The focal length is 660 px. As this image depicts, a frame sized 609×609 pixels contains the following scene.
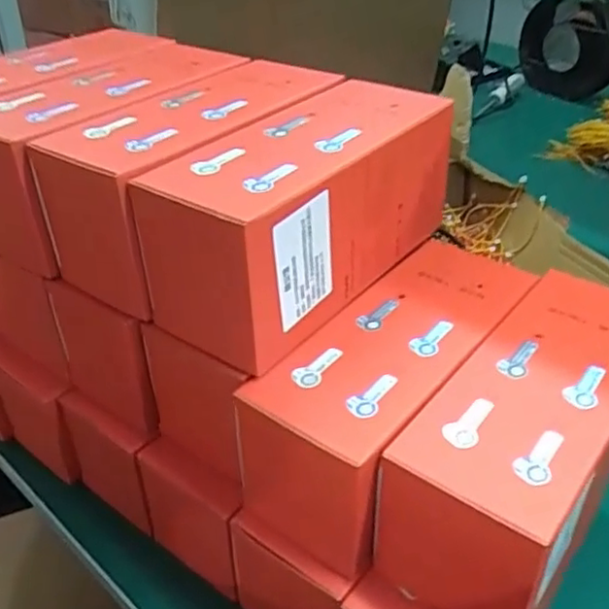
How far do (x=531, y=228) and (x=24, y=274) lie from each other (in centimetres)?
47.8

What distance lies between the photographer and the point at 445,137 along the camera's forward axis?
389 mm

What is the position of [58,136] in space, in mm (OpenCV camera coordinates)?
(-126, -86, 337)

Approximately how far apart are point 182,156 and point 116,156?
0.032 metres

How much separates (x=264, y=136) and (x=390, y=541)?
215 mm

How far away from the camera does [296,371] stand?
1.055 feet

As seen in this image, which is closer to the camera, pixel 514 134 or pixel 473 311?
pixel 473 311

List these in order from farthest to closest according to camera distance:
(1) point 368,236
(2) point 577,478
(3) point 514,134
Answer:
(3) point 514,134 > (1) point 368,236 > (2) point 577,478

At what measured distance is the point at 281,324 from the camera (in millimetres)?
320

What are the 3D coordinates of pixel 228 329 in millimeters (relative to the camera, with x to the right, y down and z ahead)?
(-37, 12, 321)

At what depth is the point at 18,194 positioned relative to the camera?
36.8cm

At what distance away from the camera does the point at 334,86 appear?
41.0cm

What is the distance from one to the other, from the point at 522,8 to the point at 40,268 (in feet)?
3.039

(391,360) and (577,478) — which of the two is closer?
(577,478)

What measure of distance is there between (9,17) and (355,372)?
125.2 centimetres

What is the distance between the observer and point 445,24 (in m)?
0.987

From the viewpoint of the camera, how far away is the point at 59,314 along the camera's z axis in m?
0.398

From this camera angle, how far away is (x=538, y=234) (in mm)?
647

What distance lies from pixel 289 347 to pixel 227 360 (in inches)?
1.25

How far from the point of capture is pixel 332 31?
1.059 metres

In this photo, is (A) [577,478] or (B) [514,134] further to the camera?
(B) [514,134]

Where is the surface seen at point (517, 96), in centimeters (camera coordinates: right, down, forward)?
(34.6, -33.9, 106.9)

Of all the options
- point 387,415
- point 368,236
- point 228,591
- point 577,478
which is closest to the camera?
point 577,478
